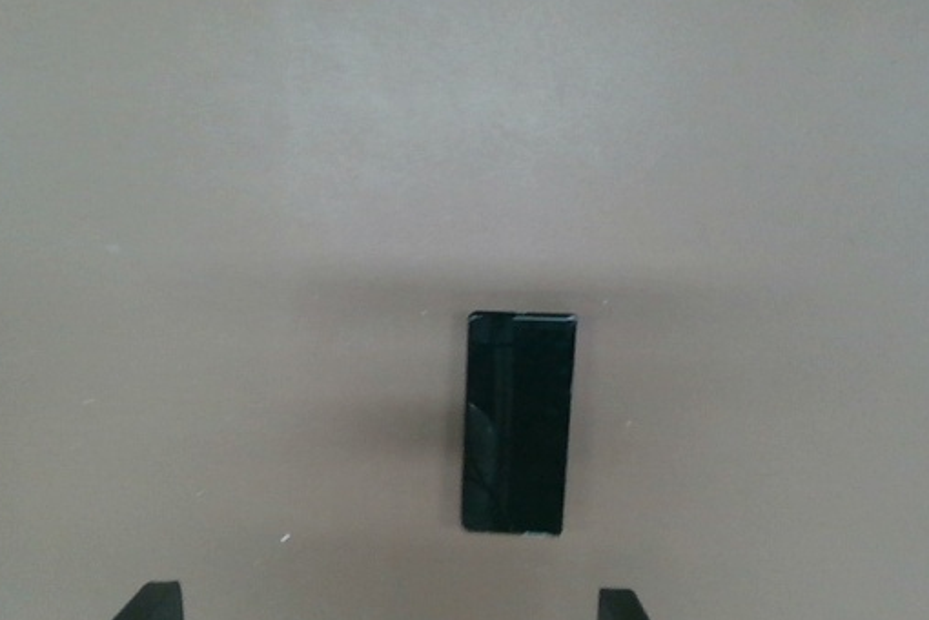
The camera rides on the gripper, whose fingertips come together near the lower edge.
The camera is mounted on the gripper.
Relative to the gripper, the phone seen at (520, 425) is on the right.
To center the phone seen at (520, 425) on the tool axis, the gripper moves 65 millimetres right and 29 millimetres down.
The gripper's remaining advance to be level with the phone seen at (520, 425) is 309 millimetres.
